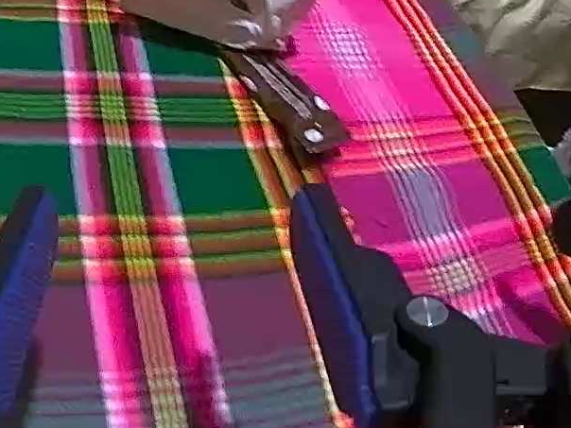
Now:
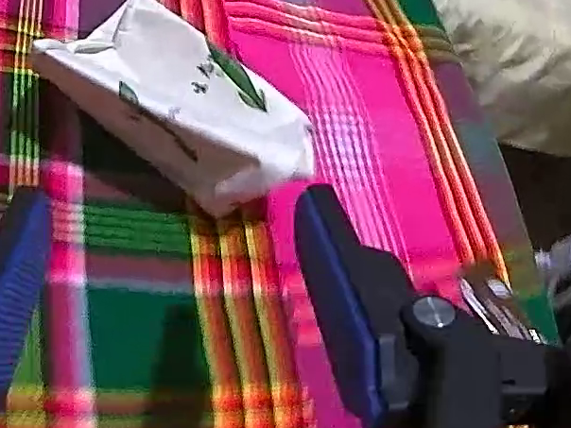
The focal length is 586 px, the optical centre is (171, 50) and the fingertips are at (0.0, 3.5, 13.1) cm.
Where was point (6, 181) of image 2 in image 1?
[97, 88]
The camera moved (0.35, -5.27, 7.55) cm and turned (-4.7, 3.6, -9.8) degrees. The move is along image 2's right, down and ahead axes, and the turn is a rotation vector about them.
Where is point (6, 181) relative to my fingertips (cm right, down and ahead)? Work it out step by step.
Match in image 1: (97, 88)
Lens distortion: small
Without the rotation = (97, 88) rotated by (4.7, -3.6, 9.8) degrees = (58, 24)
Parallax in y = 24 − 181 = -157 px
Pixels from centre = 24 − 50 = -26 px
Depth = (focal length × move down − pixels from centre × move ahead) / parallax = (586 × (-5.27) − (-26) × 7.55) / (-157) = (-3088.22 − (-196.3)) / (-157) = -2891.92 / (-157) = 18.4 cm
Right of the camera ≈ -5.4 cm
Down from the camera ≈ 4.3 cm
From the fingertips = (right, down, depth) − fingertips = (-5.4, 4.3, 18.4) − (0.0, 3.5, 13.1) = (-5.4, 0.8, 5.3) cm
Between the fingers? no
